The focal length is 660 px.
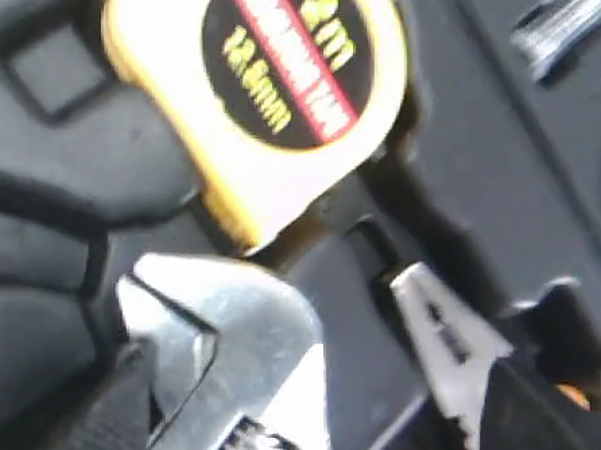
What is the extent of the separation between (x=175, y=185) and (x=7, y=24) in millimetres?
43

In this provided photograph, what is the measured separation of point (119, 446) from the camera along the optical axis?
0.095m

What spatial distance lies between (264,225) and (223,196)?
0.011 m

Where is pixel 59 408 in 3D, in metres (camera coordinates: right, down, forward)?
(-0.033, 0.025, 0.090)

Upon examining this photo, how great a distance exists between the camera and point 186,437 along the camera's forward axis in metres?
0.134

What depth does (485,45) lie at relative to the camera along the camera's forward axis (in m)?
0.170

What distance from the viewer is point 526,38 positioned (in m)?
0.173

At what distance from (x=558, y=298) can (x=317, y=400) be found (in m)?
0.080

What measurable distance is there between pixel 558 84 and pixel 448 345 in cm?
7.6

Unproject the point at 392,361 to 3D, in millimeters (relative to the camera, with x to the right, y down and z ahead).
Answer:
(22, 33, 161)

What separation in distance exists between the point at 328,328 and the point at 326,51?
6.3 centimetres

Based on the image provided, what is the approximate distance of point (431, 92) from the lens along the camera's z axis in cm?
16.2

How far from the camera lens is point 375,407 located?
15.8 centimetres

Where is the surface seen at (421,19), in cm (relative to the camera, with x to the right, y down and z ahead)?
(2.9, -4.9, 16.1)

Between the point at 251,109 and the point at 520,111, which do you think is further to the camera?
the point at 520,111

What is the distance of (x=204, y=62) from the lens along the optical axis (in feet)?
0.456

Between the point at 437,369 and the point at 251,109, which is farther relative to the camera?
the point at 437,369

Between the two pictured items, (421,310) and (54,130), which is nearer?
(54,130)

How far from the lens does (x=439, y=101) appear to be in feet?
0.535

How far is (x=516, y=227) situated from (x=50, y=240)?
4.53 inches

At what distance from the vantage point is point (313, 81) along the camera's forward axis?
148 mm
